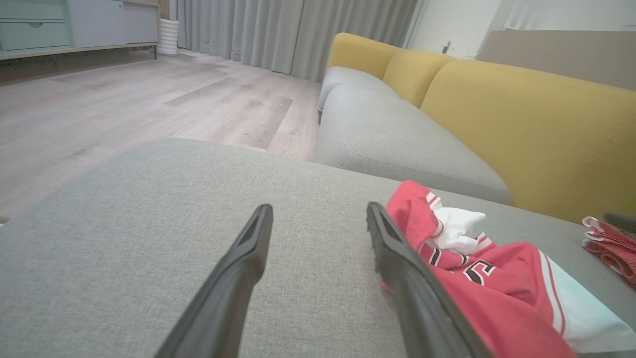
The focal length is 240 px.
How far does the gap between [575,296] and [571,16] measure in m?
1.787

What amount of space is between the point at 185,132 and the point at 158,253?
1214 millimetres

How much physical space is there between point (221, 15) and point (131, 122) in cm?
282.8

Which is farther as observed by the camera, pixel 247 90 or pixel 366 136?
pixel 247 90

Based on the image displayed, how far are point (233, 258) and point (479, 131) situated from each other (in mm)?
1166

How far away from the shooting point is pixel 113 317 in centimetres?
17.0

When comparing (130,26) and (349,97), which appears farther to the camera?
(130,26)

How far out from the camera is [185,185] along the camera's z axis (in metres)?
0.312

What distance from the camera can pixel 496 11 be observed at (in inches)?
58.17

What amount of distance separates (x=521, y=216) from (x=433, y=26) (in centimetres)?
272.1

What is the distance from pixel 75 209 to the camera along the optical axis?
25.1cm

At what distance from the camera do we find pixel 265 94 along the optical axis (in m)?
2.268

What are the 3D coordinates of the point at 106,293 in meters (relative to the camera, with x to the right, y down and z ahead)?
(-0.166, 0.081, 0.183)

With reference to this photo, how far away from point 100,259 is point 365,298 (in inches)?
9.44

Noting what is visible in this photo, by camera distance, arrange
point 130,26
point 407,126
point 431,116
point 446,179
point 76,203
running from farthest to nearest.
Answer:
point 130,26 → point 431,116 → point 407,126 → point 446,179 → point 76,203

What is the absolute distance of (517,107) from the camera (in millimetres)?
814

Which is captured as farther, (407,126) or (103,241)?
(407,126)

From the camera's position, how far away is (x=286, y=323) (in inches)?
7.60

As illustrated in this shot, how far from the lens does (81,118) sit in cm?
112.0

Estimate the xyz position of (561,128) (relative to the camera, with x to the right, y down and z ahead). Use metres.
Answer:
(0.686, -0.174, 0.652)

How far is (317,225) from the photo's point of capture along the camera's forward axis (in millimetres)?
294

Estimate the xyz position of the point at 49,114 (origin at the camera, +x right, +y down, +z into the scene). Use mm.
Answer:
(-1273, -356, 1080)

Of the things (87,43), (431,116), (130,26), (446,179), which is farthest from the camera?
(130,26)
